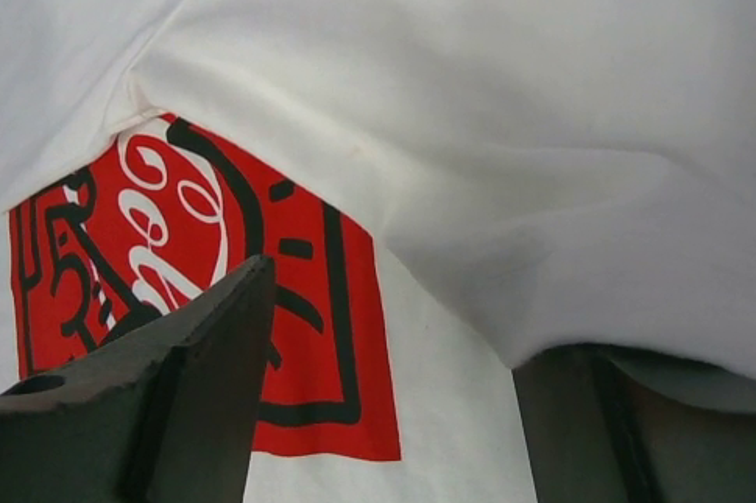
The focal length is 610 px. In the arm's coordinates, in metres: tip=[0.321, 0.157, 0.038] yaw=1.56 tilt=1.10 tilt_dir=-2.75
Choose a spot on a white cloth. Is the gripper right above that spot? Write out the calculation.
White cloth: pixel (544, 42)
Going straight down, the gripper lands at: (429, 270)
Gap right in the image ≈ 0.034 m
Gap up in the image ≈ 0.055 m
Image right, in the arm's axes = (cos(yaw), sin(yaw)) = (cos(1.56), sin(1.56)) = (0.011, 1.000)
Image up, in the arm's axes = (-sin(yaw), cos(yaw)) = (-1.000, 0.011)
Move = gap right × image right + gap up × image up = 0.034 × (0.011, 1.000) + 0.055 × (-1.000, 0.011) = (-0.055, 0.035) m
New position = tip + move = (0.321, 0.157) + (-0.055, 0.035) = (0.266, 0.192) m
Distance to move = √((-0.055)² + 0.035²) = 0.065 m
Lined up (within 0.02 m)? 0.065 ≥ 0.02, so no
